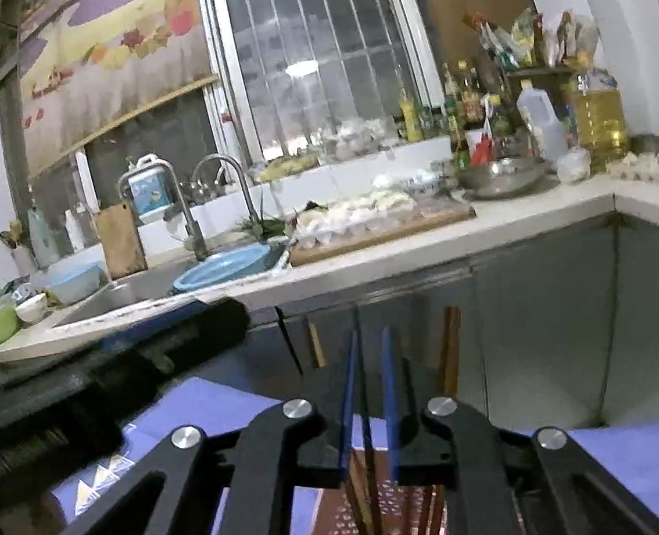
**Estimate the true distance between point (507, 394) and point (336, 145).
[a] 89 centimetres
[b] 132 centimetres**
a

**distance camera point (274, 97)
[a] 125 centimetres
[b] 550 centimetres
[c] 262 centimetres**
a

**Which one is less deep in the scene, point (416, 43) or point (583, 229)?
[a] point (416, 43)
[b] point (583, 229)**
b

